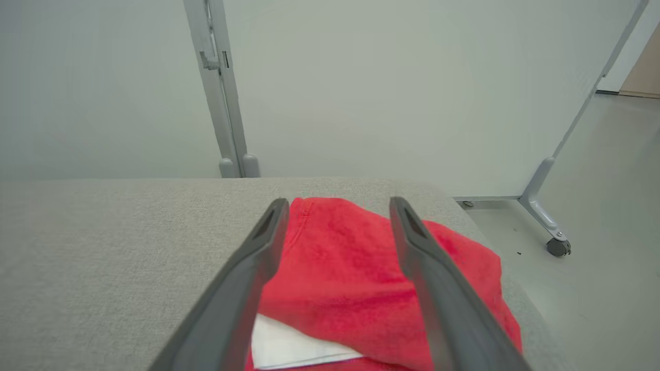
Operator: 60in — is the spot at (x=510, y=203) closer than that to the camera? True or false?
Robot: True.
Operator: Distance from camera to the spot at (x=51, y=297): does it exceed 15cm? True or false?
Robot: True.
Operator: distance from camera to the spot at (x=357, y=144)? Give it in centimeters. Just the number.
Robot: 67.3
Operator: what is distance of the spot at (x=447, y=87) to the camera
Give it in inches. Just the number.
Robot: 23.4
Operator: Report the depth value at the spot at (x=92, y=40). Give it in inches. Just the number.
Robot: 19.2
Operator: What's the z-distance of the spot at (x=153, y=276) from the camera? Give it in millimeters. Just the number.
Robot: 241
